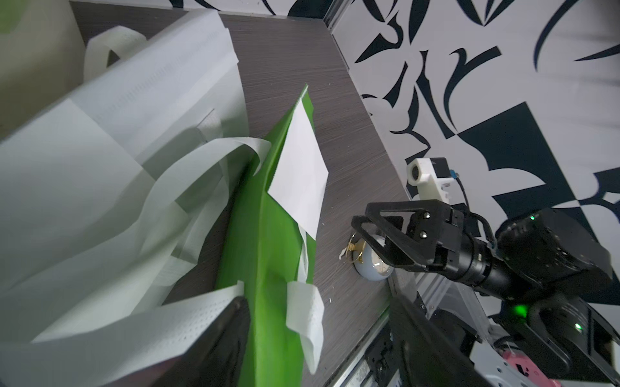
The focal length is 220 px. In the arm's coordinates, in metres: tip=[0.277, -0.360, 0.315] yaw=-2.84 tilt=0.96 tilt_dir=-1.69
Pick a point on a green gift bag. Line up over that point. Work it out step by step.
Green gift bag: pixel (264, 234)
Going straight down, the gripper lands at: (271, 298)
Offset right in the picture ~ -0.008 m
Offset up in the picture ~ 0.038 m
Picture right, in the arm's axes = (cos(yaw), sin(yaw)) = (cos(-2.84), sin(-2.84)) = (-0.955, -0.297)
Picture up, in the arm's axes = (-sin(yaw), cos(yaw)) = (0.297, -0.955)
Move = offset right * picture right + offset up * picture up = -0.008 * (-0.955, -0.297) + 0.038 * (0.297, -0.955) = (0.019, -0.034) m
New position = tip + move = (0.277, -0.360) + (0.019, -0.034) = (0.296, -0.394) m
Distance to move = sqrt(0.019**2 + (-0.034)**2) = 0.039 m
Lined up before moving (within 0.02 m)? 0.039 >= 0.02, so no
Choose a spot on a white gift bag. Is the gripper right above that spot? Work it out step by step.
White gift bag: pixel (83, 167)
Going straight down, the gripper lands at: (271, 298)
Offset right in the picture ~ -0.104 m
Offset up in the picture ~ 0.060 m
Picture right, in the arm's axes = (cos(yaw), sin(yaw)) = (cos(-2.84), sin(-2.84)) = (-0.955, -0.297)
Picture up, in the arm's axes = (-sin(yaw), cos(yaw)) = (0.297, -0.955)
Move = offset right * picture right + offset up * picture up = -0.104 * (-0.955, -0.297) + 0.060 * (0.297, -0.955) = (0.117, -0.026) m
New position = tip + move = (0.277, -0.360) + (0.117, -0.026) = (0.394, -0.386) m
Distance to move = sqrt(0.117**2 + (-0.026)**2) = 0.120 m
Lined up (within 0.02 m)? 0.120 >= 0.02, so no
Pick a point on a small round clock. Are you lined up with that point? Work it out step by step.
Small round clock: pixel (373, 264)
Going straight down, the gripper lands at: (271, 298)
Offset right in the picture ~ 0.277 m
Offset up in the picture ~ 0.035 m
Picture right, in the arm's axes = (cos(yaw), sin(yaw)) = (cos(-2.84), sin(-2.84)) = (-0.955, -0.297)
Picture up, in the arm's axes = (-sin(yaw), cos(yaw)) = (0.297, -0.955)
Move = offset right * picture right + offset up * picture up = 0.277 * (-0.955, -0.297) + 0.035 * (0.297, -0.955) = (-0.254, -0.116) m
New position = tip + move = (0.277, -0.360) + (-0.254, -0.116) = (0.023, -0.476) m
Distance to move = sqrt((-0.254)**2 + (-0.116)**2) = 0.279 m
Lined up (within 0.02 m)? 0.279 >= 0.02, so no
